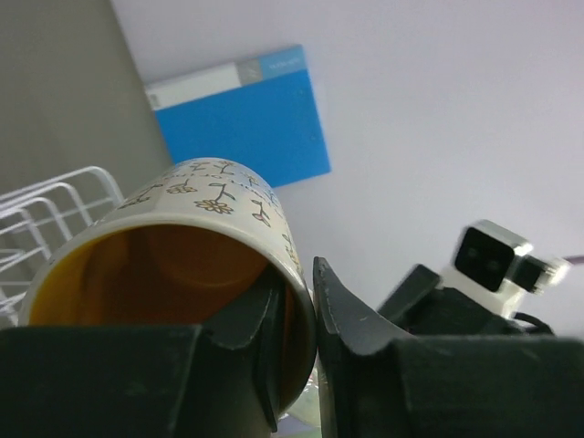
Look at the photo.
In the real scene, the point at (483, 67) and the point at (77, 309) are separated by 71 cm, point to point.
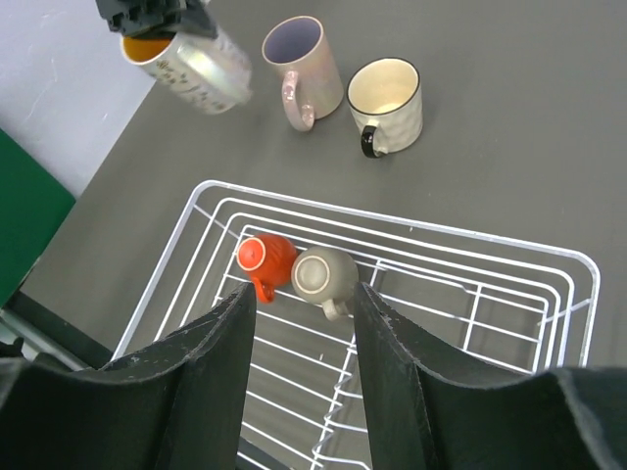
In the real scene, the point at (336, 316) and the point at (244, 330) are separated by 29 cm, point to point.
